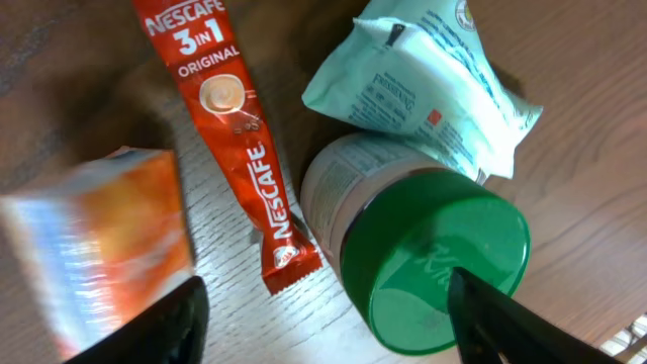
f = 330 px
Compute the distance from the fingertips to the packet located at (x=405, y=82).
approx. 9cm

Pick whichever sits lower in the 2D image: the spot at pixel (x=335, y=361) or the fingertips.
the spot at pixel (x=335, y=361)

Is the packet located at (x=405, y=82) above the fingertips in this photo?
yes

